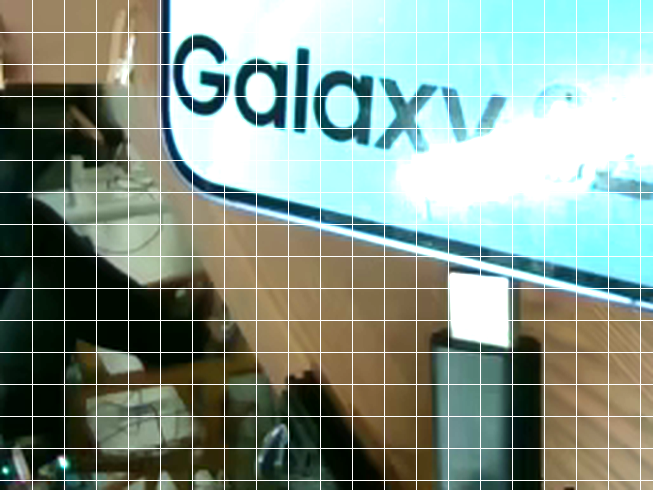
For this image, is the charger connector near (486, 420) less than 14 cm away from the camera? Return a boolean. true
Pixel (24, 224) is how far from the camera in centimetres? about 190.6 cm
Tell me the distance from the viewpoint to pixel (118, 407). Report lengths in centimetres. about 217.5 cm
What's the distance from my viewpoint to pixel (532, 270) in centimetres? about 7.6 cm
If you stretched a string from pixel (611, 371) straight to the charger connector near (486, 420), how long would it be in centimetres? about 27.5 cm
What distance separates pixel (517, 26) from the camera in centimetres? about 7.3 cm
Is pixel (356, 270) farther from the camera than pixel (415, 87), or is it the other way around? pixel (356, 270)
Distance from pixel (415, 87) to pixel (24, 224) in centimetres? about 193.0 cm
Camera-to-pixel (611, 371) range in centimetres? about 33.8 cm
